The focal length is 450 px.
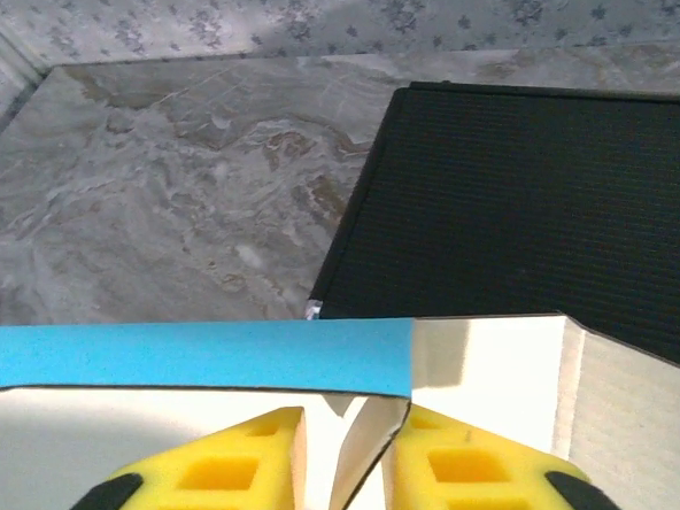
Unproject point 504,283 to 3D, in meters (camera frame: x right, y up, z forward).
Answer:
(0.089, -0.015, 0.243)

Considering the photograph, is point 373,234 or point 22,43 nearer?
point 373,234

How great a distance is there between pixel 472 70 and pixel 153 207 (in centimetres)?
33.5

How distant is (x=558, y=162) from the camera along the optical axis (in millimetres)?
271

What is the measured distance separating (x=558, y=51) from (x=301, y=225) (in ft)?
0.934

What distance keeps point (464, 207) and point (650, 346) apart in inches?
4.68

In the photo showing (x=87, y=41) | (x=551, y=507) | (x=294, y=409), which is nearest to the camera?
(x=551, y=507)

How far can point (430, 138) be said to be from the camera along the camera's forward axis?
306 millimetres

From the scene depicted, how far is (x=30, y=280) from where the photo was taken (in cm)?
43.3

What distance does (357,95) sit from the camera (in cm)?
44.5

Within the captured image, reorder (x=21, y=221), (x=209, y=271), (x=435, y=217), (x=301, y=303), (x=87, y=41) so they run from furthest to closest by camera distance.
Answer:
(x=87, y=41) → (x=21, y=221) → (x=209, y=271) → (x=301, y=303) → (x=435, y=217)

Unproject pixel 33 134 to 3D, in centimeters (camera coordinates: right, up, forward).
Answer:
(-39.0, 15.3, 56.5)

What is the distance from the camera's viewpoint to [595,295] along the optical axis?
22.7 cm

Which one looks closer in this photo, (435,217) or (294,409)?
(294,409)

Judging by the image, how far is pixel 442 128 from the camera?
308mm

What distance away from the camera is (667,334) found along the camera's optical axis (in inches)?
8.26

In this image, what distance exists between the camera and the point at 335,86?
461mm

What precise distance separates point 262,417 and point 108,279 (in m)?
0.378

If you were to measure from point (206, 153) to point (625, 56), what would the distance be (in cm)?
39.7

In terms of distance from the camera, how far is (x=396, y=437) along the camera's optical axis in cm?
7.5

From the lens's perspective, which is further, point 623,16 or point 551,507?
point 623,16

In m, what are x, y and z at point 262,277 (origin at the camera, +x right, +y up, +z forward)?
(-0.063, -0.018, 0.365)

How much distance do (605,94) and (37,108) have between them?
66.2 cm
